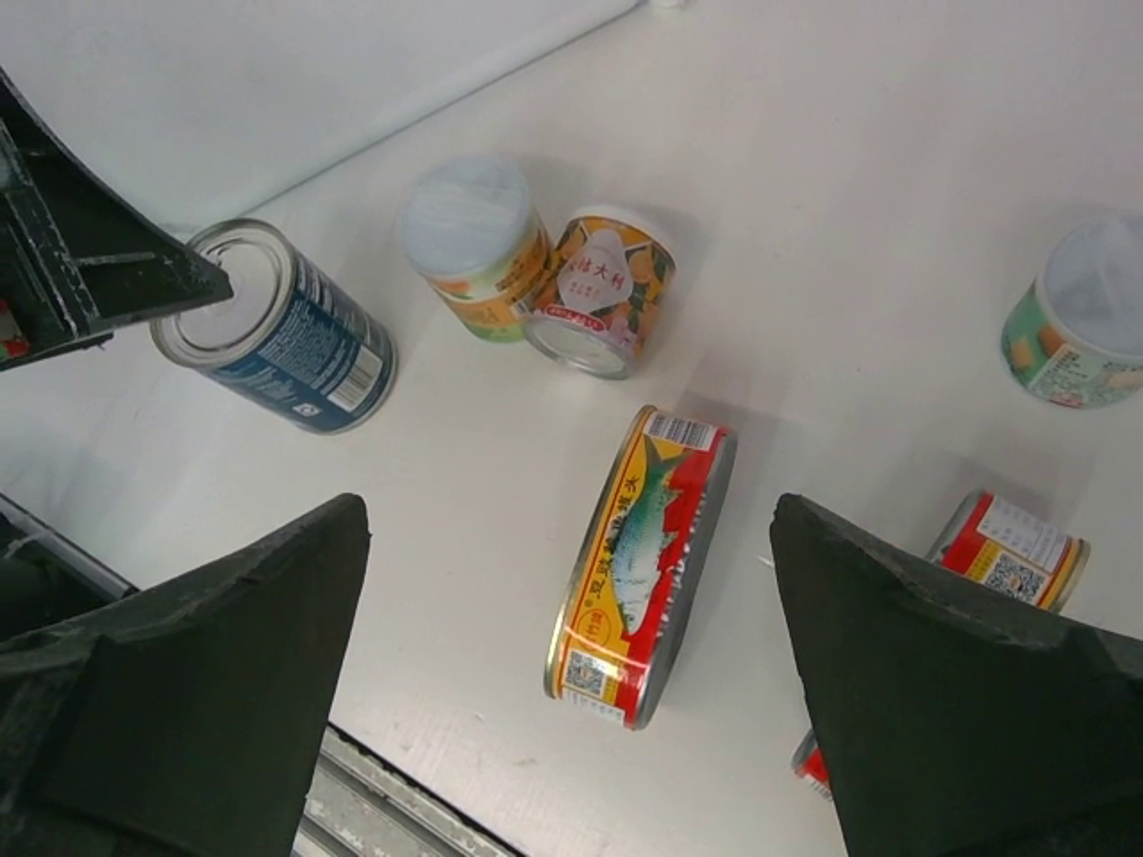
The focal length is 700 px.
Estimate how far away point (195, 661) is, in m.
0.083
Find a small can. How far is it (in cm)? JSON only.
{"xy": [620, 625], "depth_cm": 29.1}
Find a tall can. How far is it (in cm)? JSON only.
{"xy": [474, 236], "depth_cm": 35.5}
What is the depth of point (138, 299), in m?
0.267
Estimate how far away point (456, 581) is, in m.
0.387
